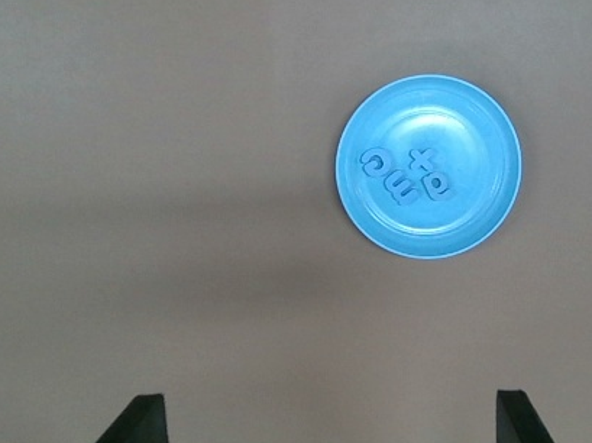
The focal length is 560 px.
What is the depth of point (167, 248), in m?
0.641
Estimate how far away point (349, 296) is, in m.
0.646
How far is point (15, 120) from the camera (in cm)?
62.0
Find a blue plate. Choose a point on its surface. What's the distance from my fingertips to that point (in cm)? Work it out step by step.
Where the fingertips would meet: at (331, 401), depth ≈ 16.4 cm
Blue plate: at (427, 155), depth ≈ 61.1 cm
Forward = object depth − fingertip depth = 61.1 − 16.4 = 44.7 cm
Right of the fingertips ≈ 7.6 cm
Down from the fingertips ≈ -10.6 cm
Straight-line distance = √(forward² + right² + down²) = √(44.7² + 7.6² + (-10.6)²) = 46.6 cm
